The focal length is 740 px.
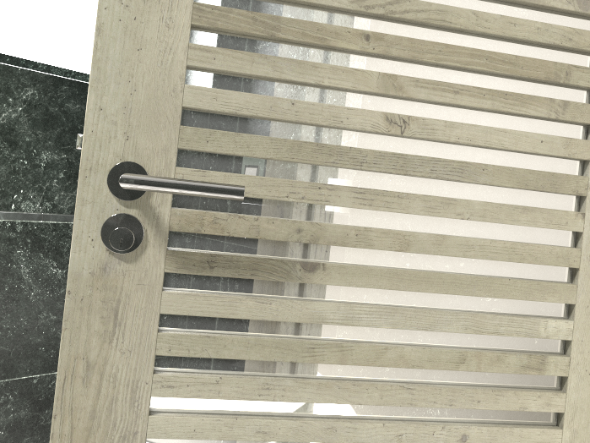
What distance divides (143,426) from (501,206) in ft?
2.28

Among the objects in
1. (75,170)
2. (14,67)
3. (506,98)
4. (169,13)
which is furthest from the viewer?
(75,170)

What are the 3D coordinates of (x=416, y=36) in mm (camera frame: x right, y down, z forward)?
(210, -319, 1253)

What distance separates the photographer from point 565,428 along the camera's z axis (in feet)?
4.28

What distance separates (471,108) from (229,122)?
1.39 feet

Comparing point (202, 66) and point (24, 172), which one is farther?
point (24, 172)

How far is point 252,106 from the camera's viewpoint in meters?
1.20

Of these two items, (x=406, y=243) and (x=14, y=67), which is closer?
(x=406, y=243)

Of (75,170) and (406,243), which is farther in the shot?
(75,170)

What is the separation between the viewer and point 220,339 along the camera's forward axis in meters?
1.21

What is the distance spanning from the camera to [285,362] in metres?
1.25

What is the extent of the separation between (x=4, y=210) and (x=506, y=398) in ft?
5.91

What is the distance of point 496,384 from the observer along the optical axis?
1.30m

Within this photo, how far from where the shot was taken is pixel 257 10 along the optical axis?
1.22 meters

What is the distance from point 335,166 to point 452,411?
48cm

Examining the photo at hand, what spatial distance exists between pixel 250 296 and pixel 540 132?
59 centimetres

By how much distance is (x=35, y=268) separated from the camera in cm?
259

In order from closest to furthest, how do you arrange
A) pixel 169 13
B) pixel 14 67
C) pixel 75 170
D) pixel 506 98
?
pixel 169 13
pixel 506 98
pixel 14 67
pixel 75 170

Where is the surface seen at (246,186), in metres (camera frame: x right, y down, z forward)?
(-0.08, -0.06, 1.21)

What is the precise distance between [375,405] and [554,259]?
0.41 meters

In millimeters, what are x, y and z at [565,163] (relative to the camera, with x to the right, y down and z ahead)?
(494, -105, 1302)

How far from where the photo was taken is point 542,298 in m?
1.29

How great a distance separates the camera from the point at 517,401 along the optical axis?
1.29 m
